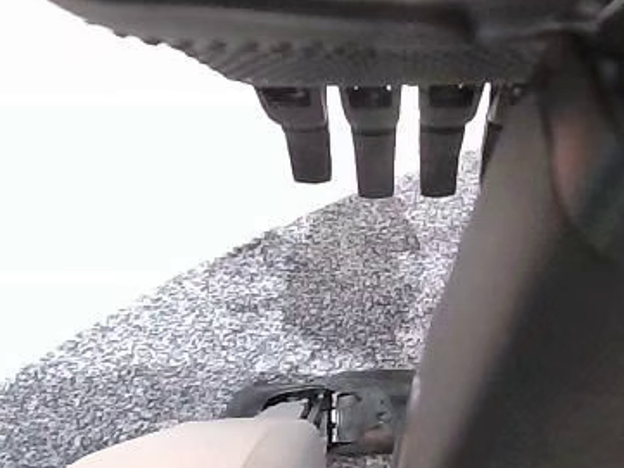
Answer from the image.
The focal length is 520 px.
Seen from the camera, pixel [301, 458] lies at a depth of 265 mm.
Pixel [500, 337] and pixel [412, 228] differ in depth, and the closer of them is pixel [500, 337].
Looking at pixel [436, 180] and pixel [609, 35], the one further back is pixel [436, 180].
